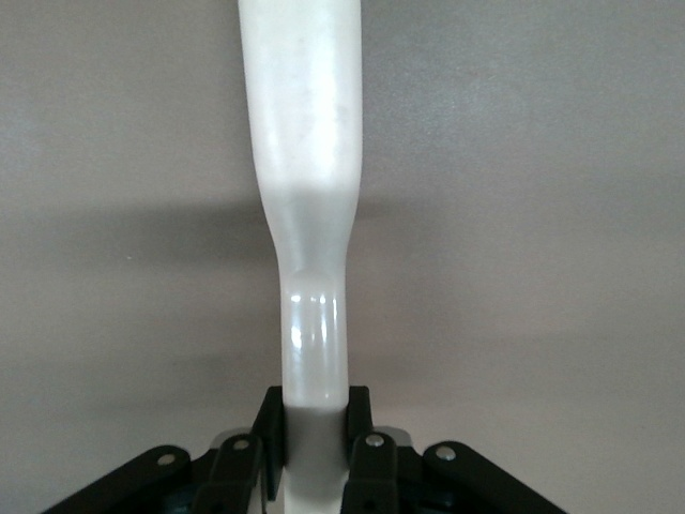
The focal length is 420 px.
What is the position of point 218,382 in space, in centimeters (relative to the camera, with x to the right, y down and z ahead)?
(-6.5, 6.4, 21.3)

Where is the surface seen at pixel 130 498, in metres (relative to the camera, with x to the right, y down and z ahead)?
(-0.050, 0.055, 0.095)

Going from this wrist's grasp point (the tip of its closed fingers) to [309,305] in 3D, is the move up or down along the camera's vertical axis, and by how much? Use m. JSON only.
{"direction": "up", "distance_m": 0.043}

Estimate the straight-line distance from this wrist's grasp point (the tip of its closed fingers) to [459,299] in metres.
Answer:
0.084

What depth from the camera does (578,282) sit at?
194mm

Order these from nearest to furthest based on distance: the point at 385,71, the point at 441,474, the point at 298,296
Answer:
the point at 441,474
the point at 298,296
the point at 385,71

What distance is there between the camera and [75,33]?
17.5cm

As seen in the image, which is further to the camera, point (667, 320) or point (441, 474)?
point (667, 320)

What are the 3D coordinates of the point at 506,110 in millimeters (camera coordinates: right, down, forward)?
(70, -64, 177)

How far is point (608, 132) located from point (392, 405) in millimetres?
162

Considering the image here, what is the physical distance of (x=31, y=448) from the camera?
0.743ft

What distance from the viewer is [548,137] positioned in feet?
0.588

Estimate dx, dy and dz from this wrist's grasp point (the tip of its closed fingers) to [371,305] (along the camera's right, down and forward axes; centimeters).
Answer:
(2.4, -3.7, 3.6)

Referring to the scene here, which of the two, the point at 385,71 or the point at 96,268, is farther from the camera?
the point at 96,268

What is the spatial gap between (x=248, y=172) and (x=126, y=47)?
0.073 m

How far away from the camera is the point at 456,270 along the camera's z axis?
0.639ft

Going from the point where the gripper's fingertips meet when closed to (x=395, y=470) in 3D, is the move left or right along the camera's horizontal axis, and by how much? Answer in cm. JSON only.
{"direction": "right", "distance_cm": 2.3}

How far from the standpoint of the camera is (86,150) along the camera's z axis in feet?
0.614

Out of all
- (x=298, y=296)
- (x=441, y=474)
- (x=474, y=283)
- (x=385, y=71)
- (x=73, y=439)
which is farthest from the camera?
(x=73, y=439)

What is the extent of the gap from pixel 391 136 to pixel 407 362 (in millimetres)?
109

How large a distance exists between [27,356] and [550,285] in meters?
0.266

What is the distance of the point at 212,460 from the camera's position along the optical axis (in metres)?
0.117

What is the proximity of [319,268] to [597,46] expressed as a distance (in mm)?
147

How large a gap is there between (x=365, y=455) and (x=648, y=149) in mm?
176

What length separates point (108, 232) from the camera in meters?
0.196

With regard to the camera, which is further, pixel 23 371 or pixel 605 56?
pixel 23 371

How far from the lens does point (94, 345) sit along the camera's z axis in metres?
0.211
